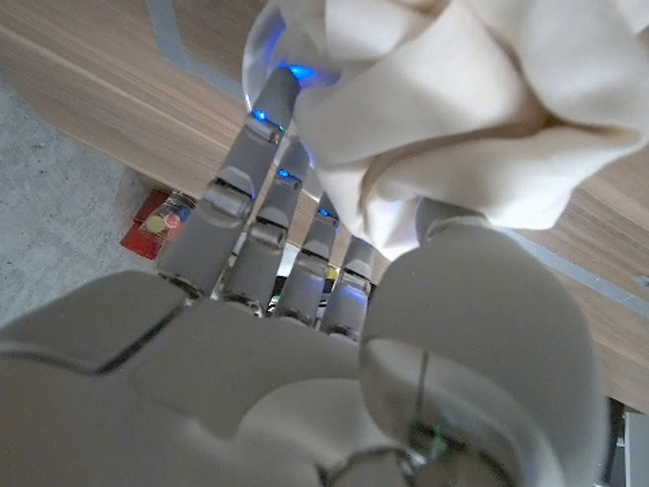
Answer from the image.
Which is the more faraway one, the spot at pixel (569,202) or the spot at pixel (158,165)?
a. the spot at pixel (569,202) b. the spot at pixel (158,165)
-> b
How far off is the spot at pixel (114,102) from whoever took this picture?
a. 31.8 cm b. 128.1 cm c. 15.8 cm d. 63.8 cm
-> a
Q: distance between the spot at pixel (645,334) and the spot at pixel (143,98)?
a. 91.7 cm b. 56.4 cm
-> b
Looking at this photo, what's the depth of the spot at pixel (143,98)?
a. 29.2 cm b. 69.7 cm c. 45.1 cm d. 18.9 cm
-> a
